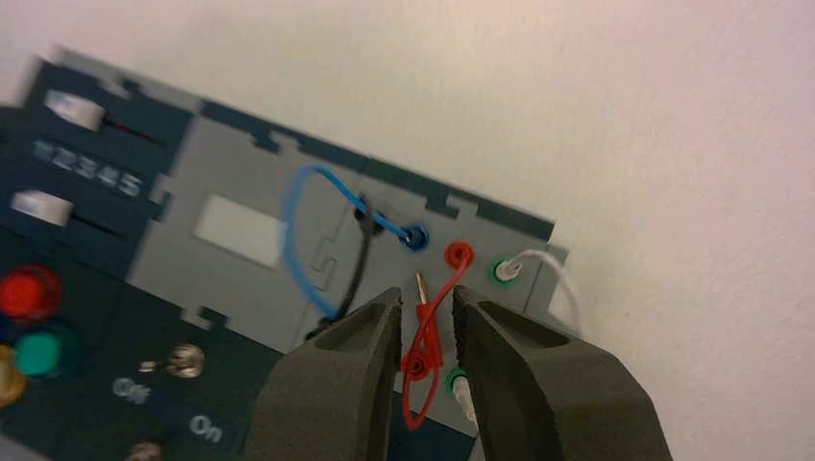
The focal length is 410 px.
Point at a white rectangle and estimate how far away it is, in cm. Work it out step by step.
Location: (235, 228)
Opposite edges: (233, 252), (250, 209)
Span in pixels = √((250 - 233)² + (252 - 209)²) = 46 px
True span ≈ 2.5 cm
Depth = focal length × true span / span in pixels = 410 × 2.5 / 46 = 22.3 cm
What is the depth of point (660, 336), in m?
0.27
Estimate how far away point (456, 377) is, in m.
0.19
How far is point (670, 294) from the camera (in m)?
0.27
